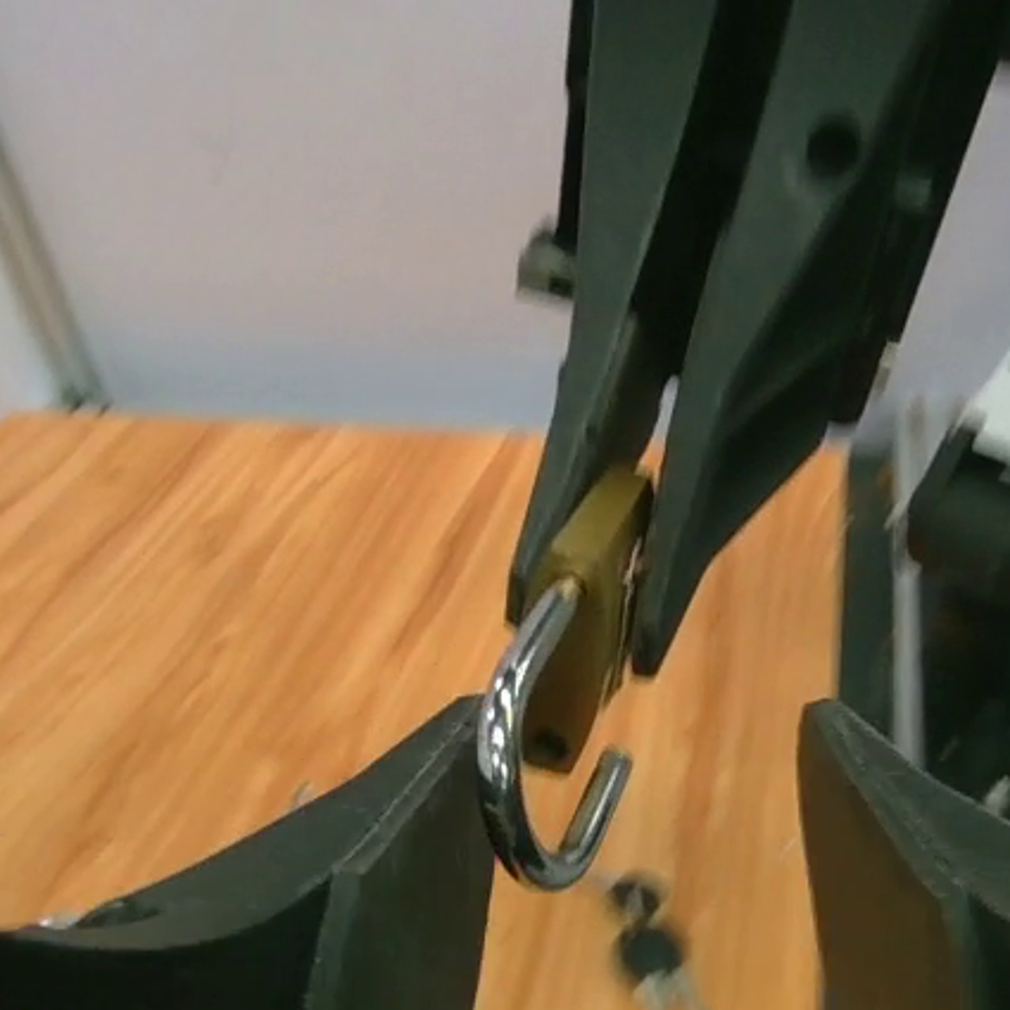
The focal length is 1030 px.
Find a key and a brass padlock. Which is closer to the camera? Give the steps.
Key: at (645, 949), depth ≈ 44.1 cm
Brass padlock: at (588, 559), depth ≈ 13.9 cm
Compare the depths: 13.9 < 44.1
Closer: brass padlock
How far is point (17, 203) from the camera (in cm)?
83.1
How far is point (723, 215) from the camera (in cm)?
15.9
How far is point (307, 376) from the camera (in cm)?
90.1
